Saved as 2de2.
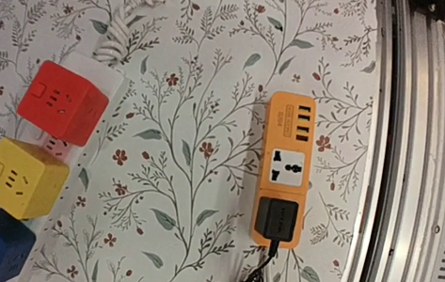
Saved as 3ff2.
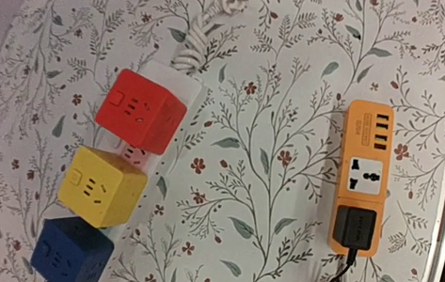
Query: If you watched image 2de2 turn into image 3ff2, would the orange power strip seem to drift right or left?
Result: right
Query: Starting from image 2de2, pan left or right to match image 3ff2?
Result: left
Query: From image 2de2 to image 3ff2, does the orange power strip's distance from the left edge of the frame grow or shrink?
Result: grow
